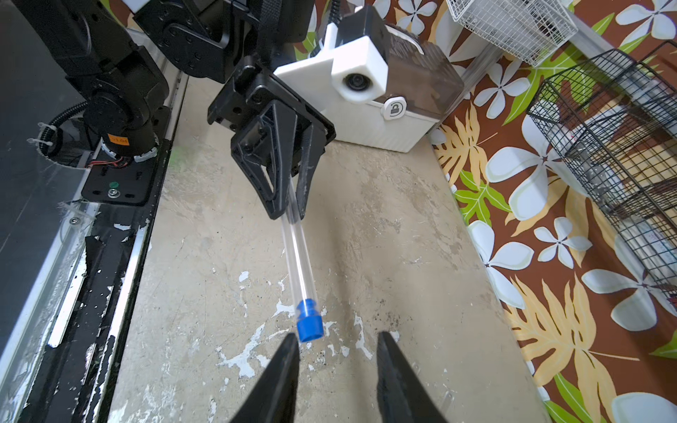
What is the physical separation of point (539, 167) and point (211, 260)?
0.704 meters

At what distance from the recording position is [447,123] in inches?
31.32

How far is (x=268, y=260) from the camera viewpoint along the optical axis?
39.0cm

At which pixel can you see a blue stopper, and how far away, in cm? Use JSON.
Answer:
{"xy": [309, 319], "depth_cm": 13.4}

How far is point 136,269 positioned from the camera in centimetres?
31.4

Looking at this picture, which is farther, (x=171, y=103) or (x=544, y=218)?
(x=544, y=218)

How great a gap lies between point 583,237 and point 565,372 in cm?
25.8

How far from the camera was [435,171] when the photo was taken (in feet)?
2.399

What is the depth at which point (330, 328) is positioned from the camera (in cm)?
37.8

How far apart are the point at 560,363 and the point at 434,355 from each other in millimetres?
291

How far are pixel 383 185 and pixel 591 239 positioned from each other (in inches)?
16.42

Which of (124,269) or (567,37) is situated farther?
(567,37)

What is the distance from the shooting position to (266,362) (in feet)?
1.056

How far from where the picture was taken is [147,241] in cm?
33.8

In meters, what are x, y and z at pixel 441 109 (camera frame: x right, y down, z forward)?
(0.252, -0.229, 0.576)

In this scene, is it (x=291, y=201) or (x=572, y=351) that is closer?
(x=291, y=201)

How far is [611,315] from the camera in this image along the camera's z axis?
1.406 ft

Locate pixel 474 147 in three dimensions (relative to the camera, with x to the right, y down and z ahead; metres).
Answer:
(0.405, -0.173, 0.702)
